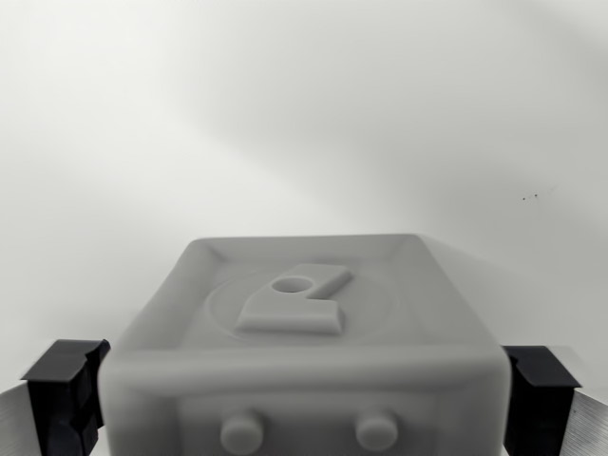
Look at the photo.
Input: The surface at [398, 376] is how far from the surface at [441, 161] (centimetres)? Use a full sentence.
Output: Measured point to point, the surface at [441, 161] and the surface at [398, 376] are 5.9 cm apart.
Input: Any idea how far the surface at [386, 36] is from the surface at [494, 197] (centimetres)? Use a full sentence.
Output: Taking depth into account, the surface at [386, 36] and the surface at [494, 197] are 4.4 cm apart.
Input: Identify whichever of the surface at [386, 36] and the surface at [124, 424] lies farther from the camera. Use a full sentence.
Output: Depth comparison of the surface at [386, 36] and the surface at [124, 424]: the farther is the surface at [386, 36].
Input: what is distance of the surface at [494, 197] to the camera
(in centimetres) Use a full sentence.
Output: The camera is separated from the surface at [494, 197] by 11.2 cm.
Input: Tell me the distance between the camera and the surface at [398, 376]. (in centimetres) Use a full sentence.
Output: The surface at [398, 376] is at a depth of 6.7 cm.
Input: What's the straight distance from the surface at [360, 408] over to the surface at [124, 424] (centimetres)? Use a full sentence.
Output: From the surface at [360, 408] to the surface at [124, 424] it is 3.3 cm.
